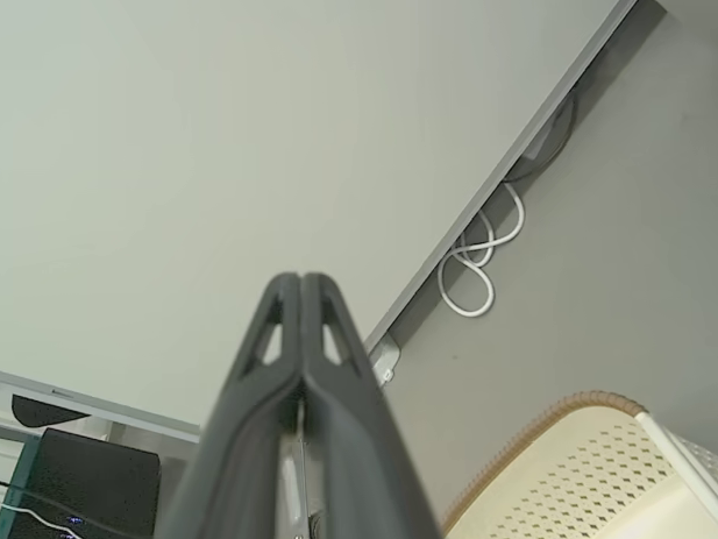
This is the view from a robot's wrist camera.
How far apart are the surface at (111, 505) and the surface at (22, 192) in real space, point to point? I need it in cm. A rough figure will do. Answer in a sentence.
Measured in 3D, the distance from the surface at (111, 505) to the surface at (22, 192) is 176 cm.

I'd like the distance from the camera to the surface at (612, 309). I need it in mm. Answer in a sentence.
The z-distance from the camera to the surface at (612, 309) is 651 mm.

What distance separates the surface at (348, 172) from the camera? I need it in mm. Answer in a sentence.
Measured from the camera, the surface at (348, 172) is 759 mm away.

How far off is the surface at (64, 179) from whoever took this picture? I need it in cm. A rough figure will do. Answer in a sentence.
In camera coordinates, the surface at (64, 179) has a depth of 70 cm.

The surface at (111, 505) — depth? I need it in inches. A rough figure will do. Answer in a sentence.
The z-distance from the camera to the surface at (111, 505) is 81 in.

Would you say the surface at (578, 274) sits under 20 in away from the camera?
no

